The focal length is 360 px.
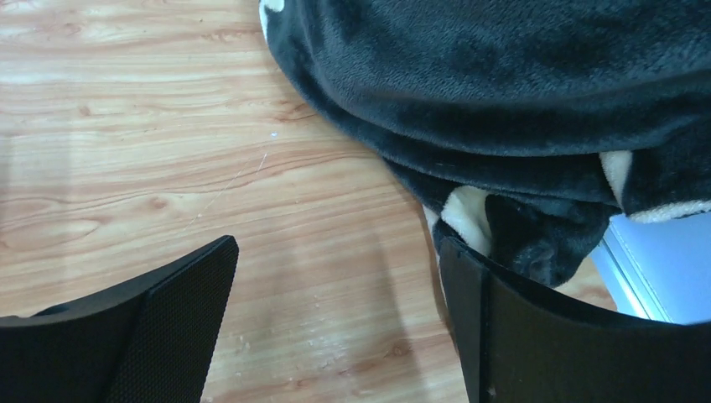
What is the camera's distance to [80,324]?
64 millimetres

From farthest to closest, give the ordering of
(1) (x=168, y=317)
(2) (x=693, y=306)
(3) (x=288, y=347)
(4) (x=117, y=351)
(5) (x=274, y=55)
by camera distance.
(2) (x=693, y=306)
(5) (x=274, y=55)
(3) (x=288, y=347)
(1) (x=168, y=317)
(4) (x=117, y=351)

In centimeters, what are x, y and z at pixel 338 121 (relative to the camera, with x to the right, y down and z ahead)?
(-0.9, -4.8, 22.3)

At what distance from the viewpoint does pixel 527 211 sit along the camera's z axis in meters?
0.208

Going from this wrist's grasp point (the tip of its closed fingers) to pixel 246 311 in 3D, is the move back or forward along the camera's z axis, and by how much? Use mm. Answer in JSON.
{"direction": "forward", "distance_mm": 41}

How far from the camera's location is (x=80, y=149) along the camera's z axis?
0.216 meters

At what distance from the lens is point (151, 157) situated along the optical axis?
0.220 metres

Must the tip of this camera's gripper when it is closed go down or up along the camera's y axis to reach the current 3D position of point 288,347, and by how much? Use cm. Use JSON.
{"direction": "down", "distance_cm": 5.7}

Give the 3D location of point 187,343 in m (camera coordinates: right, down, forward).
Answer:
(-0.048, 0.042, 0.105)

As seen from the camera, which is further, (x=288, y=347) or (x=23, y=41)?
(x=23, y=41)

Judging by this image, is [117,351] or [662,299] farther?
[662,299]

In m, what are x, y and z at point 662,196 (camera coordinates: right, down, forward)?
(0.137, -0.001, 0.158)

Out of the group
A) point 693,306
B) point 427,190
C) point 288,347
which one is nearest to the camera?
point 288,347

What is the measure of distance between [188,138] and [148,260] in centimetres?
8.1

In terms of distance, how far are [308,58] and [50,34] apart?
0.623 ft

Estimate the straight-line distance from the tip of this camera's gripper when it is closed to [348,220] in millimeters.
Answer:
74

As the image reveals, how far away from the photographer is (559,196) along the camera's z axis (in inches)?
7.61

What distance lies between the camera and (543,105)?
0.472 feet

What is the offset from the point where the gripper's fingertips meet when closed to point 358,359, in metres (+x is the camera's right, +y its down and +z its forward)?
(0.009, 0.064, 0.039)

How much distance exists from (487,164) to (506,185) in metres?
0.018

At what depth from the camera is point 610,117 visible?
0.460 ft

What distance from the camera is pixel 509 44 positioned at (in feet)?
0.387

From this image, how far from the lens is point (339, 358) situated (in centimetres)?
18.7

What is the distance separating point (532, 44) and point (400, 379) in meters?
0.164

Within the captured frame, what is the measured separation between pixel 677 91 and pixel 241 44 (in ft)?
0.854

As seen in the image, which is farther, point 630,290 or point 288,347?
point 630,290
